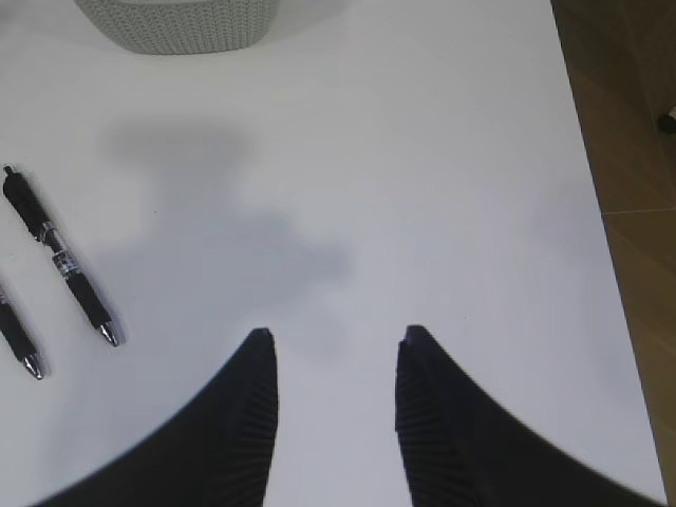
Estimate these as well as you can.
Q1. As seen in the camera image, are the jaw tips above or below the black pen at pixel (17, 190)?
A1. Below

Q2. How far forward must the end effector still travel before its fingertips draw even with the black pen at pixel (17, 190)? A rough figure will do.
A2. 9 inches

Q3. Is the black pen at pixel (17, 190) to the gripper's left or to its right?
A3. Left

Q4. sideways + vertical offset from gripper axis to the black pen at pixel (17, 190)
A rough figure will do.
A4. Left by 8 inches / down by 2 inches

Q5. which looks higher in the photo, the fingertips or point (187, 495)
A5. The fingertips

